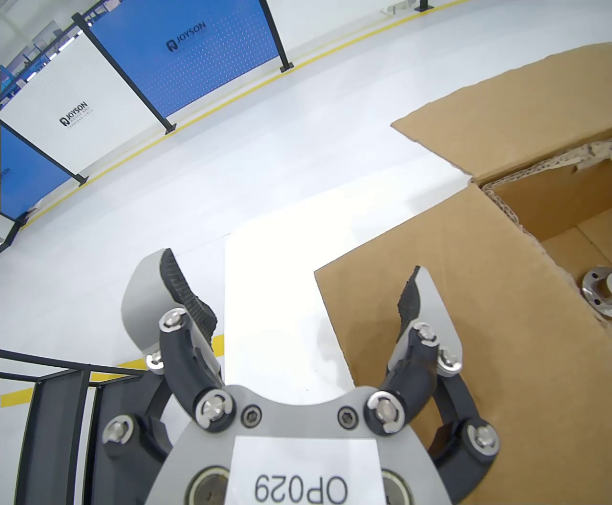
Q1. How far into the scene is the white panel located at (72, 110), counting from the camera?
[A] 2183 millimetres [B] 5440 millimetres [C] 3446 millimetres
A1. A

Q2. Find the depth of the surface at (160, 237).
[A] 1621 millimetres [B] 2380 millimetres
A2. A

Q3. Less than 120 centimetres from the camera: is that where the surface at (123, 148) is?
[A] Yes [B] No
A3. B

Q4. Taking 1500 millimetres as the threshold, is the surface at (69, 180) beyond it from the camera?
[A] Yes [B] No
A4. A

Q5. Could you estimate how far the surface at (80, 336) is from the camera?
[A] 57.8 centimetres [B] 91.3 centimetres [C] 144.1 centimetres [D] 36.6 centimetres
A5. C

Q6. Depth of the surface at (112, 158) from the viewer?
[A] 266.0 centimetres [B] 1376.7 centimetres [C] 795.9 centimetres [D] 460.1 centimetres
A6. A

